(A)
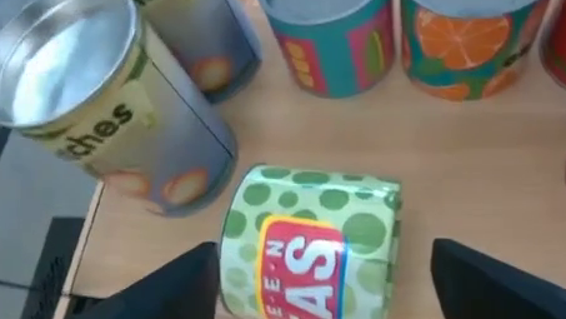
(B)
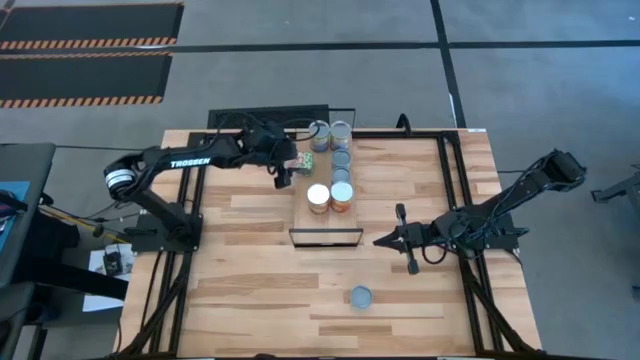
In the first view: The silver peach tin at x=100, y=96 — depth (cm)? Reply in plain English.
14.0 cm, roughly.
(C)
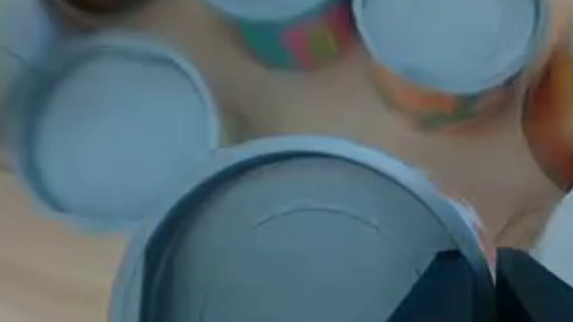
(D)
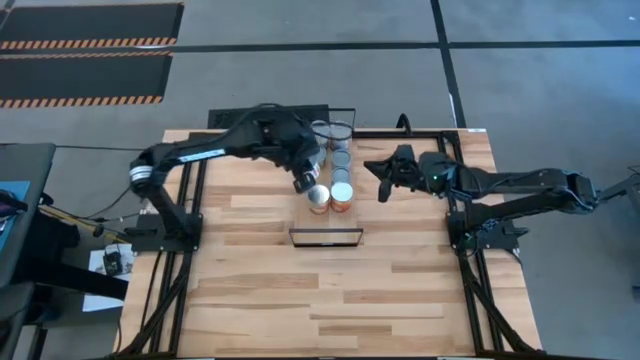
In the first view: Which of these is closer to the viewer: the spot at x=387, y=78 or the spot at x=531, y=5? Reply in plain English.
the spot at x=531, y=5
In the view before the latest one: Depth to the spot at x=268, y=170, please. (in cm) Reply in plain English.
Somewhere near 11.8 cm.
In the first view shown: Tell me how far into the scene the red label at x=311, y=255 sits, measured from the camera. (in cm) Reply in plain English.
It's roughly 13.6 cm from the lens.
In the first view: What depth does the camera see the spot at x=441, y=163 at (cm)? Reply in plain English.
About 19.6 cm from the camera.
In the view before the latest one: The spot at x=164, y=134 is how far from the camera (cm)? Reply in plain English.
The spot at x=164, y=134 sits about 23.8 cm away.
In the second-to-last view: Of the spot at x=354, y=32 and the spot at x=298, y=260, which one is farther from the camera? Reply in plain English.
The spot at x=354, y=32 lies farther out.
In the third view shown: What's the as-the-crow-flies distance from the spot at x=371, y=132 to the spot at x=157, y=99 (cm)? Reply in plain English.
Around 8.7 cm.
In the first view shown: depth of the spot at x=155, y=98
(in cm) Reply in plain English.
About 15.8 cm from the camera.
